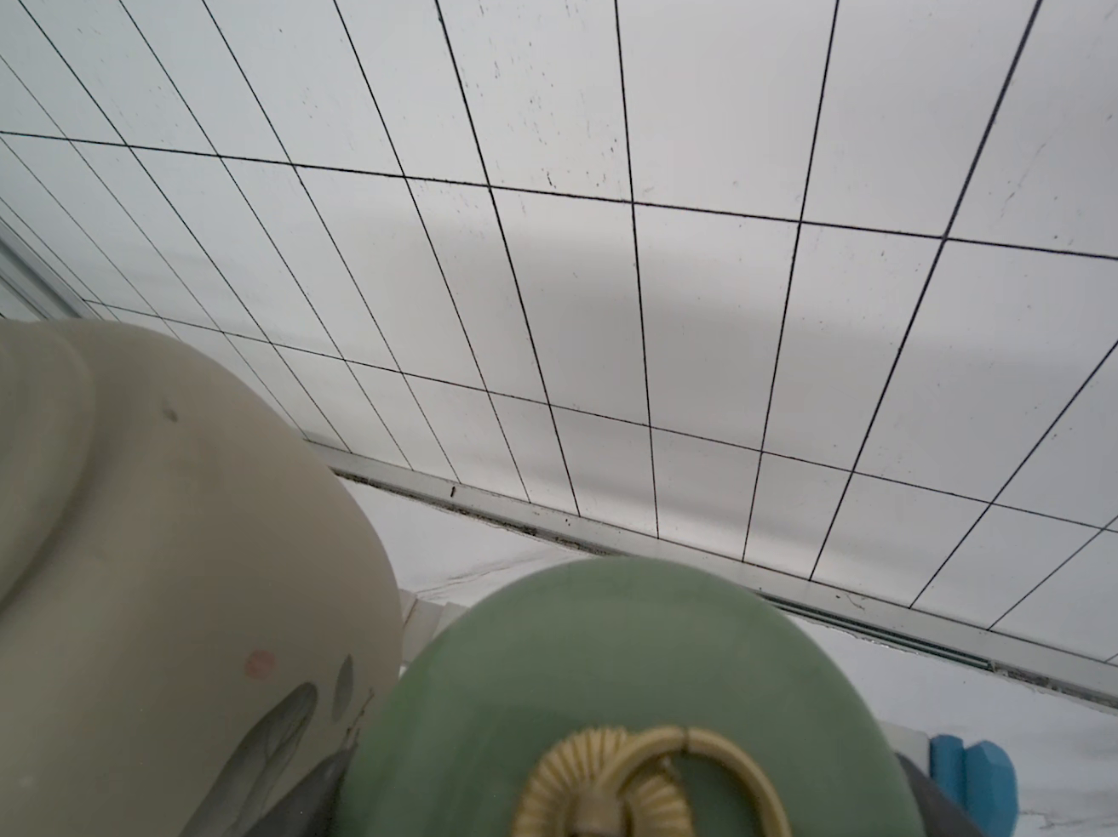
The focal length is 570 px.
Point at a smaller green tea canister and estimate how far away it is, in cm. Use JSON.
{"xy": [532, 657], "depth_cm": 7.8}
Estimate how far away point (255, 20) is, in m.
0.27
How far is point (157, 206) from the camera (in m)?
0.41
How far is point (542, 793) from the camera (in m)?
0.07
